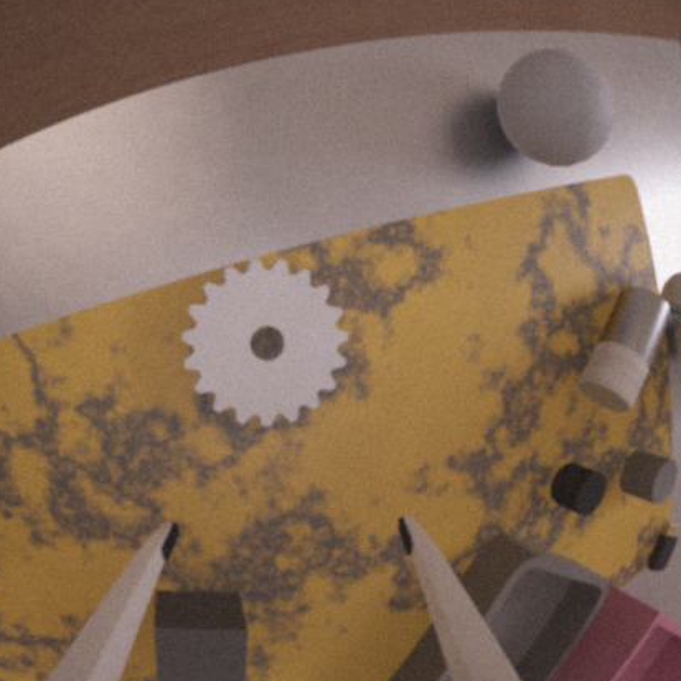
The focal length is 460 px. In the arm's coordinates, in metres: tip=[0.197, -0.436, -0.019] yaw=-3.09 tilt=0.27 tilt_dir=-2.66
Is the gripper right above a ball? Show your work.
Ball: pixel (556, 108)
Spot straight below the gripper: (273, 499)
Error right in the image ≈ 0.111 m
Error up in the image ≈ 0.155 m
Image right, in the arm's axes = (cos(yaw), sin(yaw)) = (cos(-3.09), sin(-3.09)) = (-0.999, -0.052)
Image up, in the arm's axes = (-sin(yaw), cos(yaw)) = (0.052, -0.999)
Move = error right × image right + error up × image up = 0.111 × (-0.999, -0.052) + 0.155 × (0.052, -0.999) = (-0.103, -0.161) m
Target = tip + move = (0.197, -0.436) + (-0.103, -0.161) = (0.094, -0.597) m
Distance to move = √((-0.103)² + (-0.161)²) = 0.191 m
Lined up (within 0.02 m)? 0.191 ≥ 0.02, so no
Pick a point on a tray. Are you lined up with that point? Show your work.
Tray: pixel (518, 627)
Spot straight below the gripper: (273, 499)
Error right in the image ≈ 0.136 m
Error up in the image ≈ -0.114 m
Image right, in the arm's axes = (cos(yaw), sin(yaw)) = (cos(-3.09), sin(-3.09)) = (-0.999, -0.052)
Image up, in the arm's axes = (-sin(yaw), cos(yaw)) = (0.052, -0.999)
Move = error right × image right + error up × image up = 0.136 × (-0.999, -0.052) + (-0.114) × (0.052, -0.999) = (-0.142, 0.107) m
Target = tip + move = (0.197, -0.436) + (-0.142, 0.107) = (0.055, -0.329) m
Distance to move = √((-0.142)² + 0.107²) = 0.178 m
Lined up (within 0.02 m)? 0.178 ≥ 0.02, so no
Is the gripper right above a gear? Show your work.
Gear: pixel (294, 348)
Spot straight below the gripper: (273, 499)
Error right in the image ≈ 0.008 m
Error up in the image ≈ 0.062 m
Image right, in the arm's axes = (cos(yaw), sin(yaw)) = (cos(-3.09), sin(-3.09)) = (-0.999, -0.052)
Image up, in the arm's axes = (-sin(yaw), cos(yaw)) = (0.052, -0.999)
Move = error right × image right + error up × image up = 0.008 × (-0.999, -0.052) + 0.062 × (0.052, -0.999) = (-0.005, -0.062) m
Target = tip + move = (0.197, -0.436) + (-0.005, -0.062) = (0.192, -0.498) m
Distance to move = √((-0.005)² + (-0.062)²) = 0.062 m
Lined up (within 0.02 m)? 0.062 ≥ 0.02, so no
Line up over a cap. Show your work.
Cap: pixel (577, 488)
Spot straight below the gripper: (273, 499)
Error right in the image ≈ 0.149 m
Error up in the image ≈ -0.019 m, after correcting for the viewing angle (in raw pixels, the point is above the landing spot)
Image right, in the arm's axes = (cos(yaw), sin(yaw)) = (cos(-3.09), sin(-3.09)) = (-0.999, -0.052)
Image up, in the arm's axes = (-sin(yaw), cos(yaw)) = (0.052, -0.999)
Move = error right × image right + error up × image up = 0.149 × (-0.999, -0.052) + (-0.019) × (0.052, -0.999) = (-0.150, 0.011) m
Target = tip + move = (0.197, -0.436) + (-0.150, 0.011) = (0.047, -0.425) m
Distance to move = √((-0.150)² + 0.011²) = 0.150 m
Lined up already (within 0.02 m)? 0.150 ≥ 0.02, so no
